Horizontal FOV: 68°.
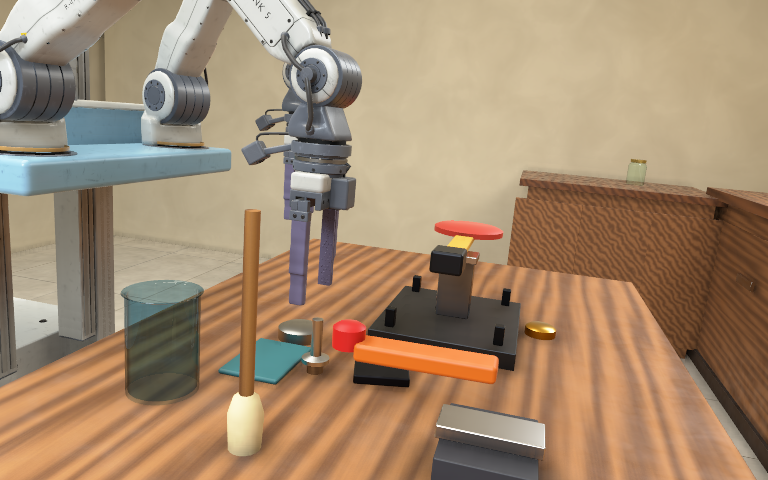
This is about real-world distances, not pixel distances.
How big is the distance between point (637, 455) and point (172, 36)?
41.58 inches

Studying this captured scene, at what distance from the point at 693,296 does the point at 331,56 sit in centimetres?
302.4

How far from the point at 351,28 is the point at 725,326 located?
9.705 feet

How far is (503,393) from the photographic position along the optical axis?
0.811 m

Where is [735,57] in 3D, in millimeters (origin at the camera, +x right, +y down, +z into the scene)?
(2131, -1106, 3461)

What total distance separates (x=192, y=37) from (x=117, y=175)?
1.107 feet

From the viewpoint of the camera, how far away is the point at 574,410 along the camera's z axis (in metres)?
0.778

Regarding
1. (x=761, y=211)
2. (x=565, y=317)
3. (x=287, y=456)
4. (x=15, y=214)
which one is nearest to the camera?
(x=287, y=456)

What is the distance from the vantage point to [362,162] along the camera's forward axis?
164.38 inches

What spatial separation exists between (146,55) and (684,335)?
4229 mm

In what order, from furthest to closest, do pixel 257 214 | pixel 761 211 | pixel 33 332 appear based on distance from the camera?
1. pixel 761 211
2. pixel 33 332
3. pixel 257 214

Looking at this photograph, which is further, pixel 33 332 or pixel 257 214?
pixel 33 332

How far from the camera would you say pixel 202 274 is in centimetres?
394.3

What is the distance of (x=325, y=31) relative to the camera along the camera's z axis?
0.645 meters

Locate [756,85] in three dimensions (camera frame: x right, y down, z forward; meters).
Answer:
(2.257, -0.936, 3.460)

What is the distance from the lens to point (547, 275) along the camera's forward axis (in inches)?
59.26

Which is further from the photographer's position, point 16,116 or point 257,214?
point 16,116

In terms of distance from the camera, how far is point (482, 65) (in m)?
3.842

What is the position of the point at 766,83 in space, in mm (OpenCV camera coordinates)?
(2307, -944, 3445)

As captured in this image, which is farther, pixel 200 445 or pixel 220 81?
pixel 220 81

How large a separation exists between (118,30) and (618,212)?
3932 millimetres

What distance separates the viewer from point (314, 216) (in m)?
4.348

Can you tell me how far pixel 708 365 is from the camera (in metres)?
2.881
